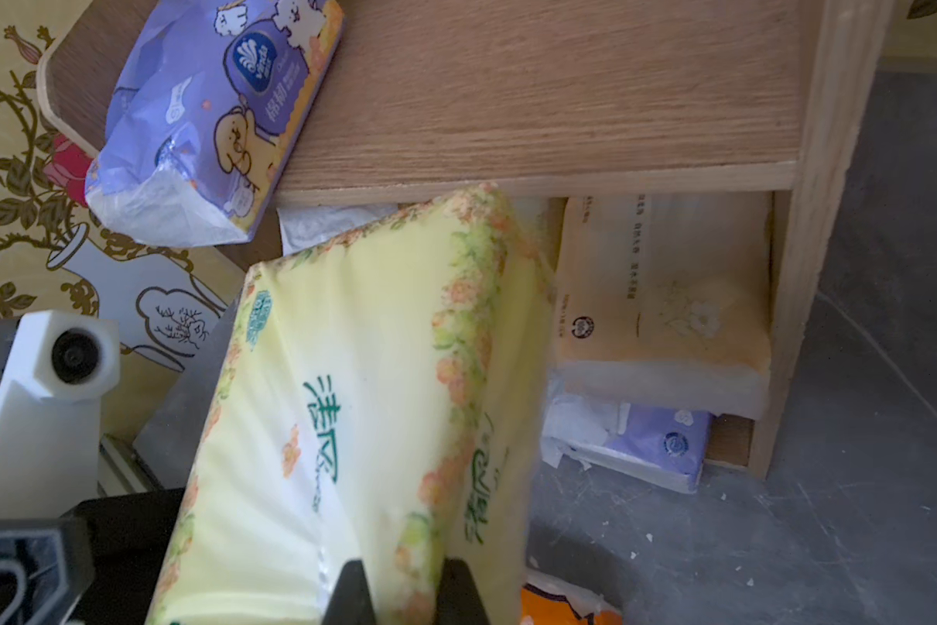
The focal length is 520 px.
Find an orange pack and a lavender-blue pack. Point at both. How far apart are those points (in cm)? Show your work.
Orange pack: pixel (567, 622), depth ≈ 33.3 cm
Lavender-blue pack: pixel (232, 53), depth ≈ 23.2 cm
Gap across the image ≈ 34.7 cm
Depth gap = 33.3 − 23.2 = 10.1 cm
Distance = √(gap across the image² + depth gap²) = √(34.7² + 10.1²) = 36.1 cm
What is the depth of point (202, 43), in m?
0.241
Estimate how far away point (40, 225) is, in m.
0.608
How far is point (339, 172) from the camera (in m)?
0.235
